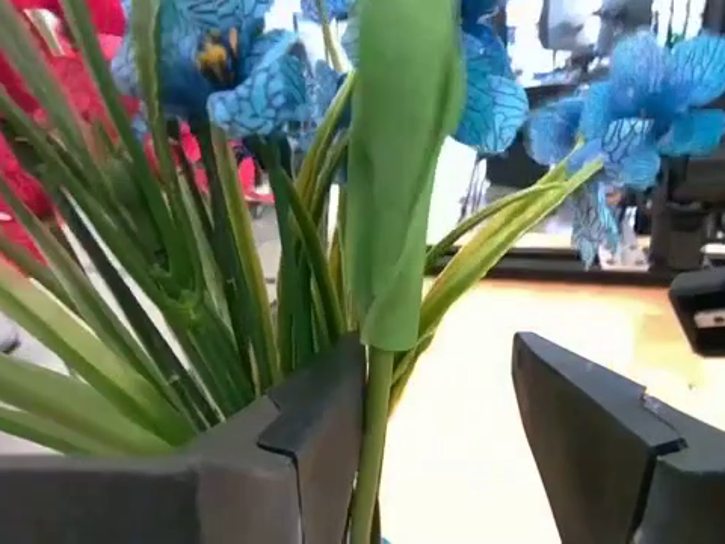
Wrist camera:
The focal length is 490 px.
how far away is pixel (650,198) from the camera in this shot
=> Roughly 51.9 cm from the viewpoint.
What depth would a depth sensor at the camera report for pixel (577,392)?
=> 7.4 cm or so.
Estimate the camera's range to pixel (287,399).
=> Depth: 7.4 cm.
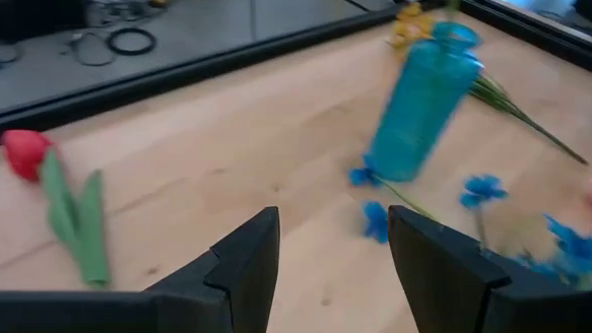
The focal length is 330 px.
how far away is pixel (158,96) from the camera in this shot
=> Roughly 35.4 cm from the viewpoint.
What depth would a depth sensor at the camera report for pixel (479,268)?
=> 6.3 cm or so.
Estimate the camera's range to pixel (251,6).
=> Depth: 285.8 cm.
